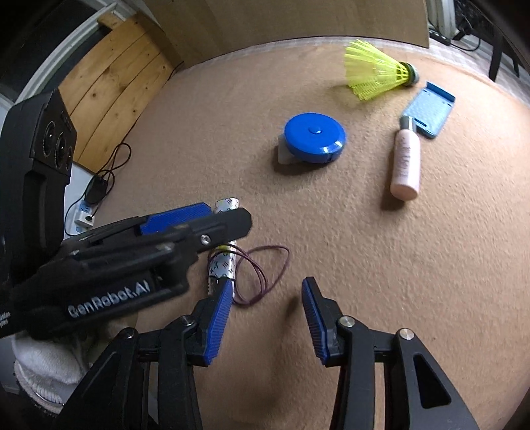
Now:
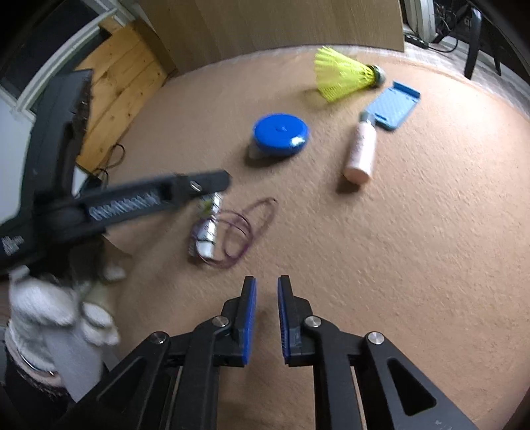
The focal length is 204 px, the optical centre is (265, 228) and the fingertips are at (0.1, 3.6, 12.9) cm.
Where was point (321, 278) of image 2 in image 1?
[365, 306]
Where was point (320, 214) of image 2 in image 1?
[364, 233]
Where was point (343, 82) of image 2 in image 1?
[379, 81]
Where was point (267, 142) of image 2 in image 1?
[300, 147]
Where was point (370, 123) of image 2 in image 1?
[412, 130]
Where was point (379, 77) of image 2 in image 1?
[413, 76]
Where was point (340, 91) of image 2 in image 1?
[375, 89]
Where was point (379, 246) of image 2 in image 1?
[423, 269]
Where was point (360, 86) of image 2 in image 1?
[396, 85]
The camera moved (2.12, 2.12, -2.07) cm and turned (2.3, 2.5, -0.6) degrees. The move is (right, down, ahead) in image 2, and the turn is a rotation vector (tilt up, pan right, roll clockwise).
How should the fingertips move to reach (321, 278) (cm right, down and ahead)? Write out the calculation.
Match in image 1: (365, 306)
Lens distortion: too large to triangulate
Depth by eye ≈ 13.9 cm
Right of the camera ≈ 4.0 cm
Down from the camera ≈ 3.6 cm
From the fingertips = (right, down, depth) - fingertips = (4.0, 3.6, 13.9) - (0.1, 3.6, 12.9) = (3.9, 0.0, 1.0) cm
Between the fingers? maybe
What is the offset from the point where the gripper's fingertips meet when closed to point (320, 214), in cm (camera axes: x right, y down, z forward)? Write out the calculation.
Match in image 1: (364, 233)
Lens distortion: too large to triangulate
Depth by eye ≈ 15.6 cm
Right of the camera = (x - centre x) * depth / focal length = (320 - 265) * 15.6 / 204 = 4.2 cm
Down from the camera = (y - centre y) * depth / focal length = (214 - 228) * 15.6 / 204 = -1.1 cm
From the fingertips = (right, down, depth) - fingertips = (4.2, -1.1, 15.6) - (0.1, 3.6, 12.9) = (4.1, -4.7, 2.7) cm
Between the fingers? no
